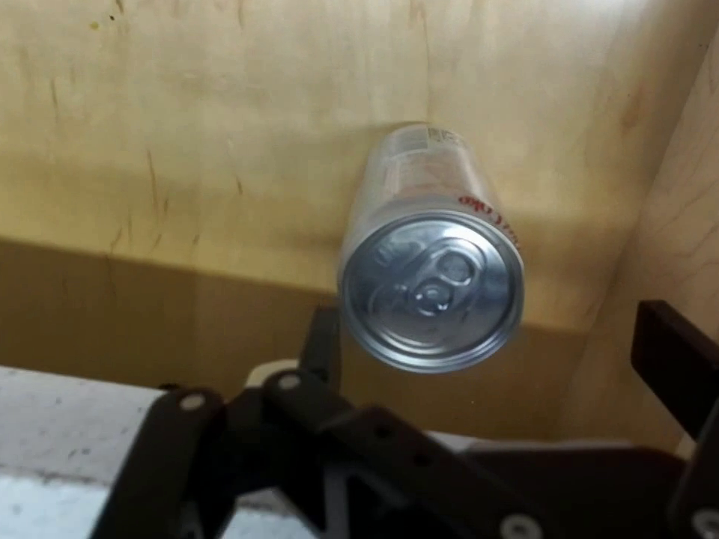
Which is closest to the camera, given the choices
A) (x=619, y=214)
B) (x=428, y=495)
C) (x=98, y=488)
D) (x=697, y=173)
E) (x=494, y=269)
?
(x=428, y=495)

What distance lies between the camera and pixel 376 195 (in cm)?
17.2

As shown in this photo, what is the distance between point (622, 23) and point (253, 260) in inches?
7.63

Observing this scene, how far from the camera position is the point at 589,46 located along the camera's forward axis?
22.0 cm

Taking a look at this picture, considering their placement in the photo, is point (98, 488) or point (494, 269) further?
point (494, 269)

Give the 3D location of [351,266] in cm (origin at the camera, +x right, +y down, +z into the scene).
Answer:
(-0.2, -0.1, 15.4)

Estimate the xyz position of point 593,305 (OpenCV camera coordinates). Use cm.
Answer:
(11.9, 1.8, 27.3)

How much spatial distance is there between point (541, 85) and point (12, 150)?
9.38 inches

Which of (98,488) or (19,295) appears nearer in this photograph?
(98,488)

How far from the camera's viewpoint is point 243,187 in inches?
10.12

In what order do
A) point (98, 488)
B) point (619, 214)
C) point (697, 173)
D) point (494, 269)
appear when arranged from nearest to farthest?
1. point (98, 488)
2. point (494, 269)
3. point (697, 173)
4. point (619, 214)

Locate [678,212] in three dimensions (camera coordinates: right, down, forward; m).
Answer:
(0.131, -0.024, 0.219)

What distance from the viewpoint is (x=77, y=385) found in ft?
0.525

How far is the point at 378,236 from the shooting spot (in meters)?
0.151

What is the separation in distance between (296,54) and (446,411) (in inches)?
7.96

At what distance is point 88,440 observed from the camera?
14.3cm

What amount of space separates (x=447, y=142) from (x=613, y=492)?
0.493 feet

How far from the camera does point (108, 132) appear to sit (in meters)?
0.250

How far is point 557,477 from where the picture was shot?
0.086 m

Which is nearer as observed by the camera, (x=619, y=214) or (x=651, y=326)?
(x=651, y=326)

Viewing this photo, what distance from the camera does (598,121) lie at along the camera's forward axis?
233 millimetres

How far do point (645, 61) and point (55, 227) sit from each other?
27.9cm

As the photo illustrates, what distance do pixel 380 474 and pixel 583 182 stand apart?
0.204 meters
